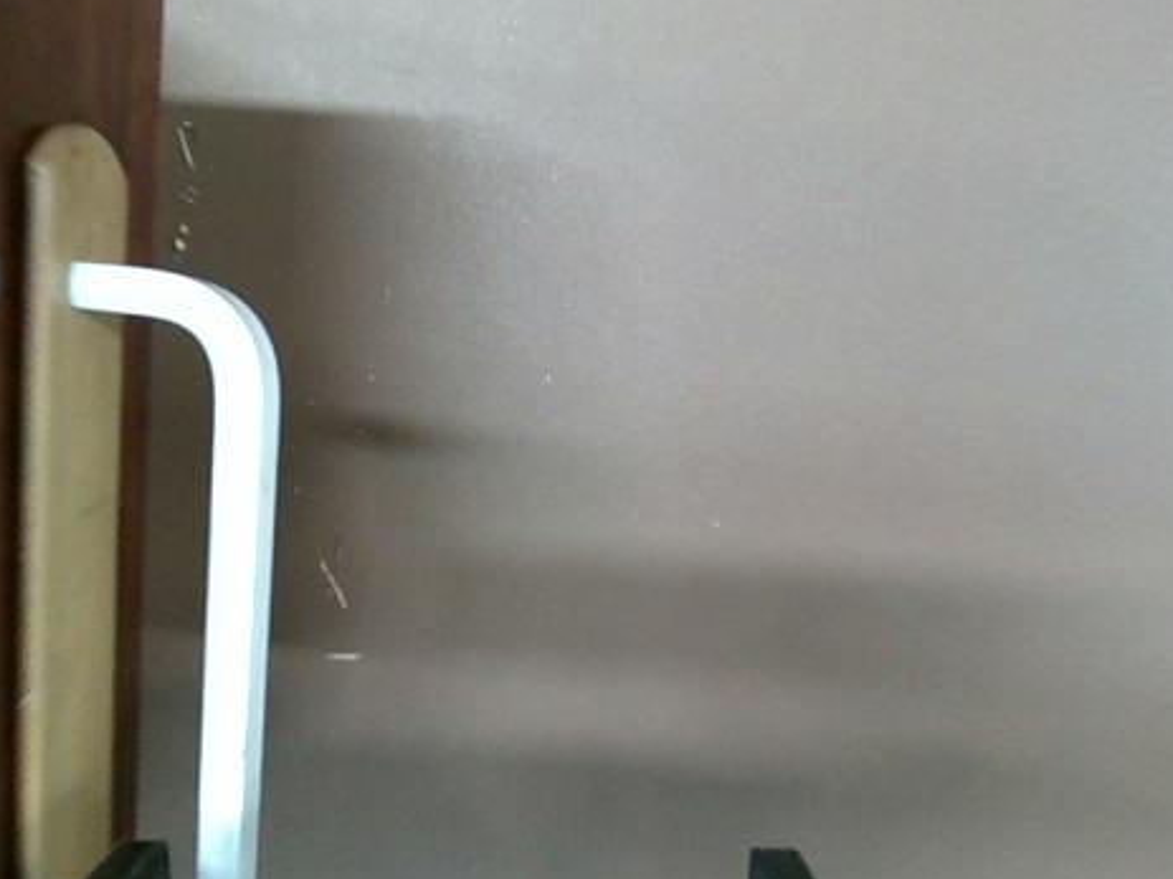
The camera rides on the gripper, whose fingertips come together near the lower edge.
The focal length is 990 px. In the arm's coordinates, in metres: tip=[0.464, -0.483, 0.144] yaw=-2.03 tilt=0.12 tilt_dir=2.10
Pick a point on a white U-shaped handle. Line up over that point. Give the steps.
White U-shaped handle: at (226, 328)
Going straight down, the gripper lands at: (524, 601)
Error right in the picture: about -0.031 m
Error up in the picture: about 0.090 m
Picture right, in the arm's axes = (cos(yaw), sin(yaw)) = (cos(-2.03), sin(-2.03)) = (-0.443, -0.896)
Picture up, in the arm's axes = (-sin(yaw), cos(yaw)) = (0.896, -0.443)
Move = error right * picture right + error up * picture up = -0.031 * (-0.443, -0.896) + 0.090 * (0.896, -0.443) = (0.094, -0.012) m
Goal = tip + move = (0.464, -0.483) + (0.094, -0.012) = (0.558, -0.495) m
Length of the move = sqrt(0.094^2 + (-0.012)^2) = 0.095 m
Lined up before the move (within 0.02 m)? 0.095 >= 0.02, so no
